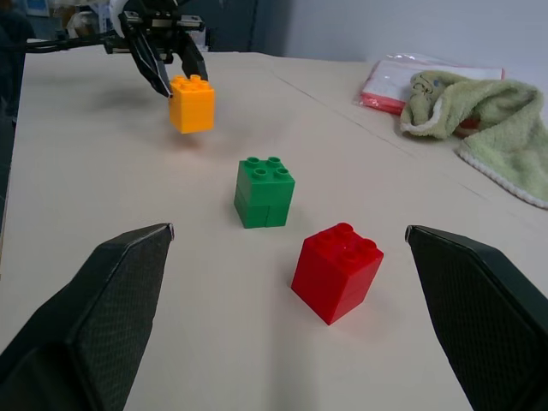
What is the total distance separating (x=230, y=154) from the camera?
12.69 inches

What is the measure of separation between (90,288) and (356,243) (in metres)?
0.143

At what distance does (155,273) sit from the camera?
0.086m

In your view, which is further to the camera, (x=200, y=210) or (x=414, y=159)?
(x=414, y=159)

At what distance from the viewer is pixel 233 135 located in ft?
1.184

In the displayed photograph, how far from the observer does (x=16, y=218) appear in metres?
0.206

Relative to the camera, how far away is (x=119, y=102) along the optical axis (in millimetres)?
387

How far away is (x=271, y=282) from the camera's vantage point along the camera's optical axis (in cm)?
20.0

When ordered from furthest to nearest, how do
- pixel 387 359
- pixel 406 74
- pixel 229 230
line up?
pixel 406 74, pixel 229 230, pixel 387 359

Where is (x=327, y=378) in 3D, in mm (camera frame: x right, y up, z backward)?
(26, -80, -155)

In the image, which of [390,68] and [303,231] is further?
[390,68]

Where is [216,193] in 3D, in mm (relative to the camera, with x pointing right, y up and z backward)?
(-43, 9, -266)

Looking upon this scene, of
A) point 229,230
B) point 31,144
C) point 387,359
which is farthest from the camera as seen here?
point 31,144

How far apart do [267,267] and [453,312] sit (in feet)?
0.457

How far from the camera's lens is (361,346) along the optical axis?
173 millimetres

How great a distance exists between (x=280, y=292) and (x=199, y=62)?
24.2cm

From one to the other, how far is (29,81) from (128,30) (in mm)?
188

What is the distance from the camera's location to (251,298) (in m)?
0.187

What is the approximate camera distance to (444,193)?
0.336 m

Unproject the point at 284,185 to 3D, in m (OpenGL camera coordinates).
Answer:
(0.009, 0.013, -0.226)

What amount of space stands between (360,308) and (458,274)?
4.98 inches

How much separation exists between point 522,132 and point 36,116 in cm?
57.7

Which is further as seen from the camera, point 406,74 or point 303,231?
point 406,74
